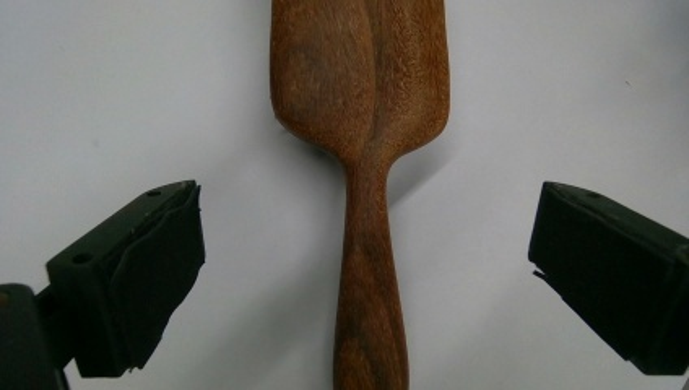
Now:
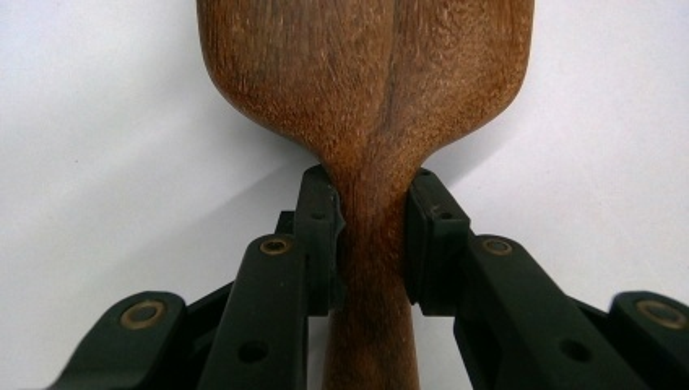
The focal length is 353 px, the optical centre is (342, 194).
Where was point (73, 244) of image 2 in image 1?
hidden
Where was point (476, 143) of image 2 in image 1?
[433, 159]
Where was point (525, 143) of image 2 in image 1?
[464, 157]
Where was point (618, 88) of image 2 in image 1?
[518, 122]
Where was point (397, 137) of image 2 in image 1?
[379, 144]
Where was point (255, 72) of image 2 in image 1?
[304, 113]
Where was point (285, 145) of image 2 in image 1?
[312, 165]
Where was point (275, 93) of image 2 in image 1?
[315, 123]
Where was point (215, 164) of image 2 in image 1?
[269, 178]
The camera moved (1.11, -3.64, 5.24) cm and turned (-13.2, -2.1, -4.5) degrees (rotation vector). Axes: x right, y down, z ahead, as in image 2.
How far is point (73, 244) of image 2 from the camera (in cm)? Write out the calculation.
Same point in image 1: hidden, so can't triangulate
Estimated depth ≈ 9.9 cm
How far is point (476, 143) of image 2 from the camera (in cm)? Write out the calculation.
Same point in image 1: (433, 159)
Lens distortion: small
With the camera's turn undone = (433, 159) rotated by (13.2, 2.1, 4.5) degrees = (458, 81)
Disparity in y = 81 - 143 = -62 px
Pixels from centre = 81 - 194 = -113 px
Depth = (focal length × move down - pixels from centre × move ahead) / disparity = (353 × (-3.64) - (-113) × 5.24) / (-62) = (-1284.92 - (-592.12)) / (-62) = -692.8 / (-62) = 11.2 cm
